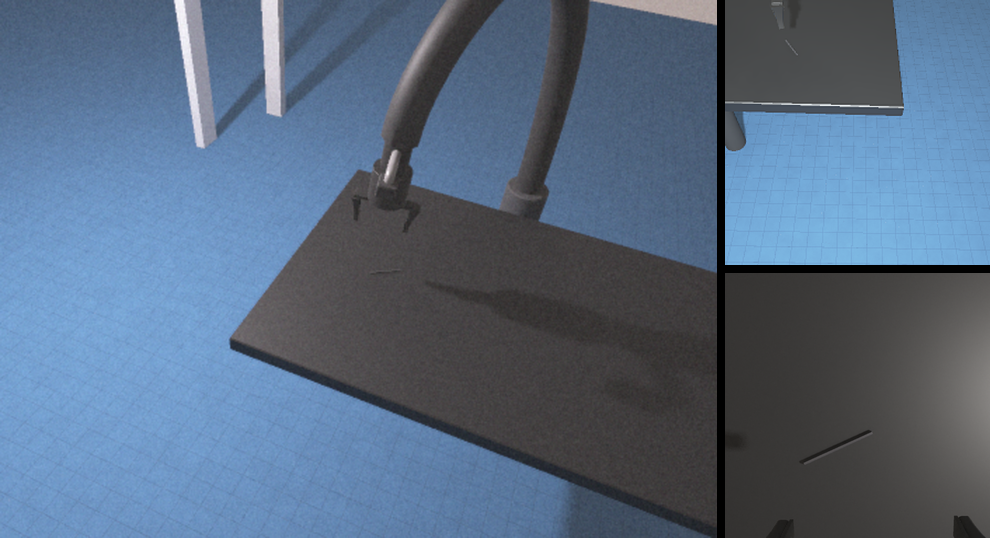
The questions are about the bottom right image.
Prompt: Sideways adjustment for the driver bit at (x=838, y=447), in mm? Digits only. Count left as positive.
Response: +28

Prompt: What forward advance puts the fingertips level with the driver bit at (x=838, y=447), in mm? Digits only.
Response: 92

